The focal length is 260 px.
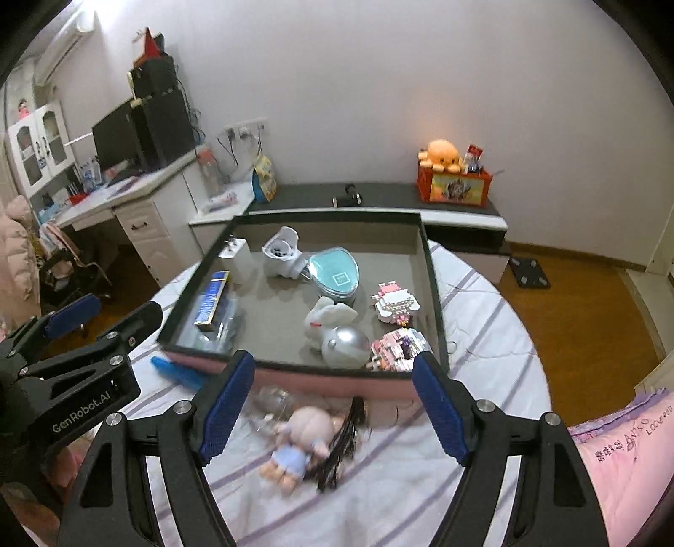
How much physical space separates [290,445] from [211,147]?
148.1cm

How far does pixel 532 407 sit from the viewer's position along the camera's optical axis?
0.184 m

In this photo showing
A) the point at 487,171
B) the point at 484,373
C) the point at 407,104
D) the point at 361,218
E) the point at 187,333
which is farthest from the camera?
the point at 487,171

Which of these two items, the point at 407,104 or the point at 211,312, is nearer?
the point at 211,312

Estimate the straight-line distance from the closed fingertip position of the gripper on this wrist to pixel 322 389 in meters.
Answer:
0.103

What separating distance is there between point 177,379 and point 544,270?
6.087 feet

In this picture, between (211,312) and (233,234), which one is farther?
(233,234)

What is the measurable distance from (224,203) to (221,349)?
109.4 centimetres

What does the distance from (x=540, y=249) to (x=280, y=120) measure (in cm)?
176.9

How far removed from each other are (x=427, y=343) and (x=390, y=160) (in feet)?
3.862

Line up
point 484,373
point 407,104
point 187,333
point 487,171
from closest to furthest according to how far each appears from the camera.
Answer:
point 484,373 < point 187,333 < point 407,104 < point 487,171

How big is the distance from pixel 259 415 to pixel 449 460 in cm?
17.9

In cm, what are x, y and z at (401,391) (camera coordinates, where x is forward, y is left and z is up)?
(20.4, -5.9, -8.8)

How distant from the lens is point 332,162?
3.968 feet

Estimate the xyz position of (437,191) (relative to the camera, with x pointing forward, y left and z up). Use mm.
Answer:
(1033, -472, 432)

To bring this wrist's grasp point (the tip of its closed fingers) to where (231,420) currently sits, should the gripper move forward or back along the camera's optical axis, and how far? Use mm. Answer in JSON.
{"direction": "back", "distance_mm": 47}

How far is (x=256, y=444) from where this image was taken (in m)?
0.201

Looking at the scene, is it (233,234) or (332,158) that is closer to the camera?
(233,234)

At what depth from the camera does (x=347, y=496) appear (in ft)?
0.535

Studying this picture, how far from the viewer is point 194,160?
3.533 ft

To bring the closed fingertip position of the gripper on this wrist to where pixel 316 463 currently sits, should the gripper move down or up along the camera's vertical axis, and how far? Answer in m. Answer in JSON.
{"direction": "down", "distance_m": 0.111}

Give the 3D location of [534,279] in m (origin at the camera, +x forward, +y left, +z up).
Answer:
(1.184, -1.191, 0.053)

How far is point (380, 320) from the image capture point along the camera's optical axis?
0.283m

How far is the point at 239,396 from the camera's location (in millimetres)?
93

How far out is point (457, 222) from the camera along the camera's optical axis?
95.6 centimetres

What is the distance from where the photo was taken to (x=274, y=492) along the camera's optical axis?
0.168 m

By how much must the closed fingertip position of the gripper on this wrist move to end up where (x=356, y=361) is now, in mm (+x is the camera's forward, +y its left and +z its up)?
(89, -20, -26)
